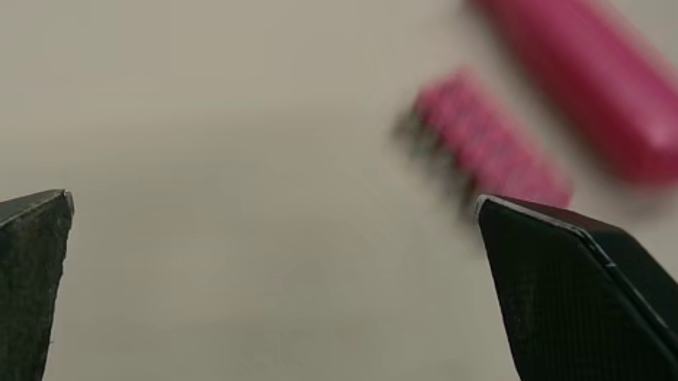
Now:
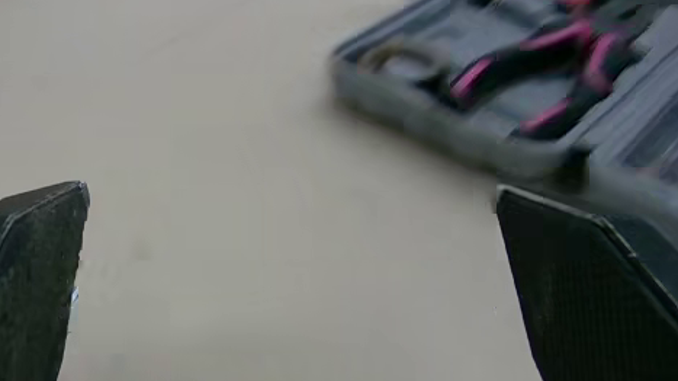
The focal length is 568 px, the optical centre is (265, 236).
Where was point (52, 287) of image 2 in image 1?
on the gripper
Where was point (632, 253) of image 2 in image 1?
on the gripper
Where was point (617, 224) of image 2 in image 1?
on the gripper
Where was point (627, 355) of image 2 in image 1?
on the gripper
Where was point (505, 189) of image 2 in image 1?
on the gripper
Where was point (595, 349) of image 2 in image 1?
on the gripper
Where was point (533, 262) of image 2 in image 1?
on the gripper
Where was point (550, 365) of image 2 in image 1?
on the gripper
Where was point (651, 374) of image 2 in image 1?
on the gripper
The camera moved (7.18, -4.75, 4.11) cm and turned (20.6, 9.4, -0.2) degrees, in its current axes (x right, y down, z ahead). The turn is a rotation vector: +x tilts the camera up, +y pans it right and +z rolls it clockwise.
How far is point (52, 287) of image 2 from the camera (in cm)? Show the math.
In image 1: it moves with the camera, so can't triangulate
Depth by eye ≈ 8.2 cm
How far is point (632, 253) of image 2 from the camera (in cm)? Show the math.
In image 1: it moves with the camera, so can't triangulate
Depth by eye ≈ 6.6 cm
